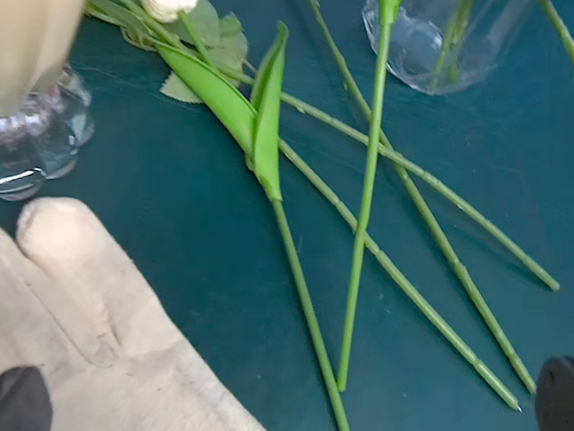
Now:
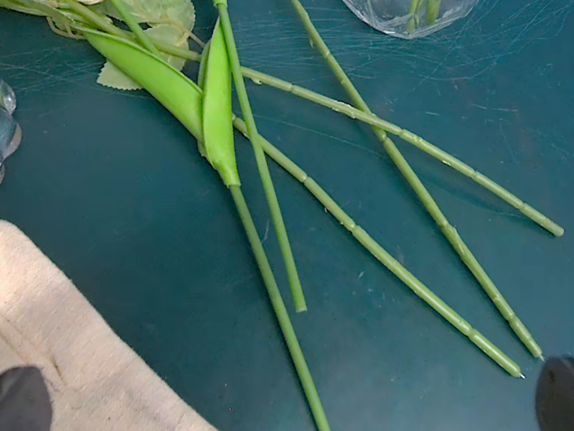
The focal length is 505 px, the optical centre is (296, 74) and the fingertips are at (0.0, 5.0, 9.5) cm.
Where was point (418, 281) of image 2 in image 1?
[432, 310]
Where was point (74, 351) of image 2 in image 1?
[132, 324]
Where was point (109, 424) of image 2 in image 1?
[158, 394]
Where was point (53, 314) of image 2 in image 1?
[116, 289]
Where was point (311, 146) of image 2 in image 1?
[340, 175]
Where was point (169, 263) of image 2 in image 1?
[215, 260]
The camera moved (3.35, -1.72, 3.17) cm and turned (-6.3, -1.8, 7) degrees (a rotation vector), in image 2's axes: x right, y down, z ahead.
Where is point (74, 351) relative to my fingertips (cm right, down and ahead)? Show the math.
Match in image 1: (132, 324)
Lens distortion: small
With the camera's turn undone = (132, 324) rotated by (6.3, 1.8, -7) degrees = (183, 272)
Parallax in x = 183 - 74 = 109 px
Pixels from centre = 183 - 296 = -113 px
Depth = (focal length * move right - pixels from centre * move ahead) / parallax = (505 * 3.35 - (-113) * 3.17) / 109 = (1691.75 - (-358.21)) / 109 = 2049.96 / 109 = 18.8 cm
Right of the camera ≈ -8.3 cm
Down from the camera ≈ 9.6 cm
Offset = (right, down, depth) - fingertips = (-8.3, 9.6, 18.8) - (0.0, 5.0, 9.5) = (-8.3, 4.6, 9.3) cm
Would closing now pinch that exact spot? no
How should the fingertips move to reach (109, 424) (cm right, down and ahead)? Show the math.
Match in image 1: (158, 394)
Lens distortion: small
With the camera's turn undone = (158, 394) rotated by (6.3, 1.8, -7) degrees = (217, 331)
Parallax in x = 217 - 109 = 108 px
Pixels from centre = 217 - 296 = -79 px
Depth = (focal length * move right - pixels from centre * move ahead) / parallax = (505 * 3.35 - (-79) * 3.17) / 108 = (1691.75 - (-250.43)) / 108 = 1942.18 / 108 = 18.0 cm
Right of the camera ≈ -6.7 cm
Down from the camera ≈ 11.6 cm
Offset = (right, down, depth) - fingertips = (-6.7, 11.6, 18.0) - (0.0, 5.0, 9.5) = (-6.7, 6.6, 8.5) cm
Would closing now pinch that exact spot? no
